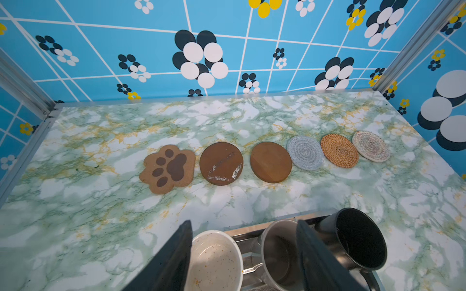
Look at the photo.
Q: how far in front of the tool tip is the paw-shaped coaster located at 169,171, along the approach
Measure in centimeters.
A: roughly 25.1 centimeters
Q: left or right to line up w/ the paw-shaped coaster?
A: left
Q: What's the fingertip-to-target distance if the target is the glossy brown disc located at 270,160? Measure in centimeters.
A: roughly 33.9 centimeters
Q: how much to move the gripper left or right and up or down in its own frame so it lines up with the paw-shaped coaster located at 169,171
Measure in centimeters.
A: 17.2 centimeters to the left and 15.8 centimeters down
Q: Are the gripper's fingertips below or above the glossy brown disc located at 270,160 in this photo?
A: below
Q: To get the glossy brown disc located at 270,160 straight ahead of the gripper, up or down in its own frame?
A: down
